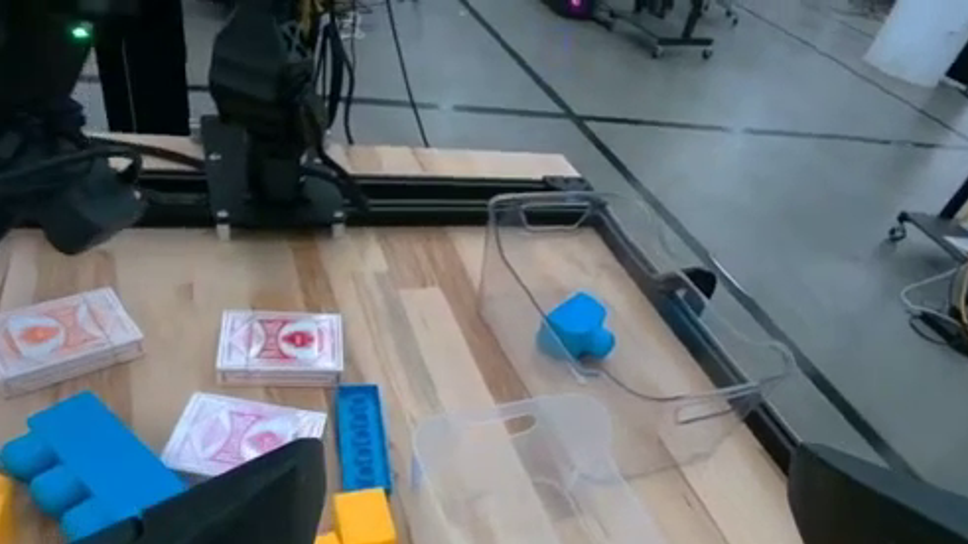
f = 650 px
Query: If a right-to-left scan line sweeps across the photo, does it pass the gripper after or before the small blue toy near x=95, y=476?
Result: Before
Query: Splitting the image down the middle and listing items per half, on which half's list, left or right, does the small blue toy near x=95, y=476 not appear?
Result: Right
